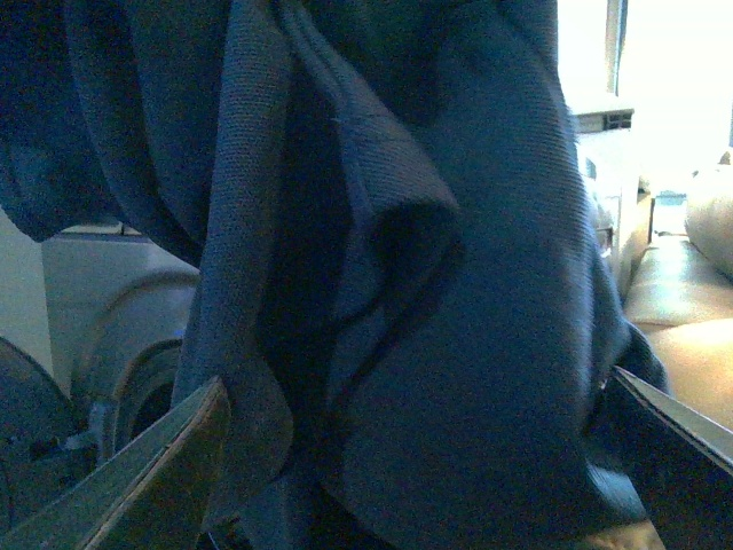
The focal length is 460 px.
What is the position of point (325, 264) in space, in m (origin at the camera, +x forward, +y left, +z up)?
(0.115, 0.010, 0.004)

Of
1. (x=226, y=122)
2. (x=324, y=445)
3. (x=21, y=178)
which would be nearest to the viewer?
(x=226, y=122)

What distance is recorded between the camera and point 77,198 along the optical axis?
169 millimetres

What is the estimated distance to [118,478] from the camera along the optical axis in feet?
0.222

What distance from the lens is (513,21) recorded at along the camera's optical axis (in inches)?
3.88

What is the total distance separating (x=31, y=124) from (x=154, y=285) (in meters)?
0.335

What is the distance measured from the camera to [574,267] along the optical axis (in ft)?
0.304

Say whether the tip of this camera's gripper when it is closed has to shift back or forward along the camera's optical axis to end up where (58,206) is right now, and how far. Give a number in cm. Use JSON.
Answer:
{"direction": "forward", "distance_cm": 6.6}

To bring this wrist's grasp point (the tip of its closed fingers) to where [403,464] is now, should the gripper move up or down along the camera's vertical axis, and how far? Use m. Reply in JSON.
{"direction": "down", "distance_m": 0.024}

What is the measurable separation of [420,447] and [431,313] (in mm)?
33

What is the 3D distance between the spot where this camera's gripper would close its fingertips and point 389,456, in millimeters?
28

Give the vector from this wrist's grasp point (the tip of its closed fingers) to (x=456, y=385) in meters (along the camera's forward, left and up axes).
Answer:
(0.003, -0.013, -0.001)

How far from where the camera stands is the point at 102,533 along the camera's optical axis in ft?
0.210

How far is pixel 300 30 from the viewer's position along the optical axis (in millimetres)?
96

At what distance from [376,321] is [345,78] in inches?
2.20

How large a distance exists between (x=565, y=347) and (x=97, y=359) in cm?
54.8

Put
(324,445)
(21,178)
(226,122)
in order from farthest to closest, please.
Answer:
(21,178), (324,445), (226,122)

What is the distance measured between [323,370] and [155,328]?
407mm

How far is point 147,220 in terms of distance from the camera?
5.47 inches

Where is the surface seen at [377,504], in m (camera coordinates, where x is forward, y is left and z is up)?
(0.121, -0.003, -0.060)

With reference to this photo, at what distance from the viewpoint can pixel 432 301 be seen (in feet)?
0.354

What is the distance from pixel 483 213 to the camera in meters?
0.099

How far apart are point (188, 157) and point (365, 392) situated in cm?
7.9

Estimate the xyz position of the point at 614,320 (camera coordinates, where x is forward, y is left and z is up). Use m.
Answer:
(0.104, -0.057, -0.009)

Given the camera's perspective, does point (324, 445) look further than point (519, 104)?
Yes

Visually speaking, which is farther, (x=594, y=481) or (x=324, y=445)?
(x=324, y=445)

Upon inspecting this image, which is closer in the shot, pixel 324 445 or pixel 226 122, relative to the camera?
pixel 226 122
